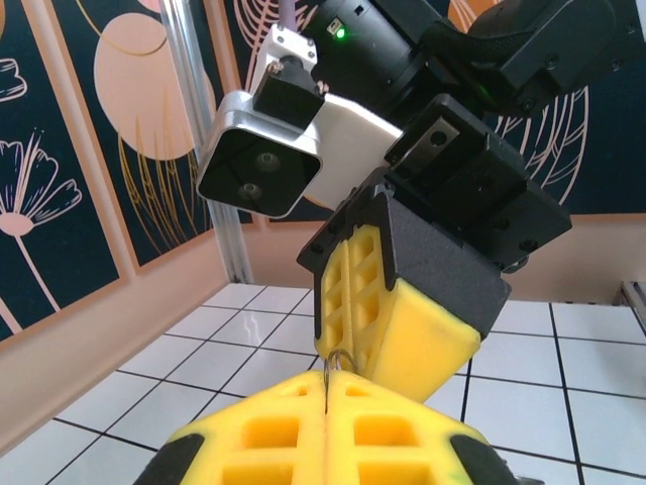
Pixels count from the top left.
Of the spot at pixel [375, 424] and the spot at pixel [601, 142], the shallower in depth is the spot at pixel [375, 424].
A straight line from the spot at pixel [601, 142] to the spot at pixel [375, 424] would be 656 millimetres long.
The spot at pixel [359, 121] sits 162 millimetres from the camera.
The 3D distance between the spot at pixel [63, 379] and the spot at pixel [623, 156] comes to 868 millimetres.
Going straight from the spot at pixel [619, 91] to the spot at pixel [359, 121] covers 564 millimetres.
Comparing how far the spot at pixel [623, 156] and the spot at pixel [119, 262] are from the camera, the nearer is the spot at pixel [623, 156].
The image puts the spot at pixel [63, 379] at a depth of 576 millimetres.
